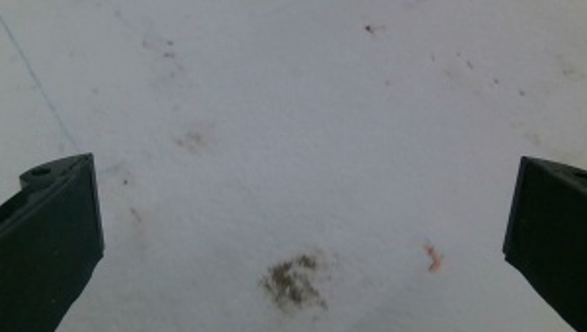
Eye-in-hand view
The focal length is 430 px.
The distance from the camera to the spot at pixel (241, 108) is 19.6 cm.
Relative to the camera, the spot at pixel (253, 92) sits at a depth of 20.3 cm.
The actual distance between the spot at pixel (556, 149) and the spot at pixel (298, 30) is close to 14.4 cm.
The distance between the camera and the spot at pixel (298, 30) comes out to 23.6 cm.
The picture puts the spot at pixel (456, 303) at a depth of 16.1 cm.
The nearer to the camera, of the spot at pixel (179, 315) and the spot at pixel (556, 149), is the spot at pixel (179, 315).
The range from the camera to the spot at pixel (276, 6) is 24.5 cm.
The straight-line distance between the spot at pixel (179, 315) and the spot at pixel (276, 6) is 18.0 cm.
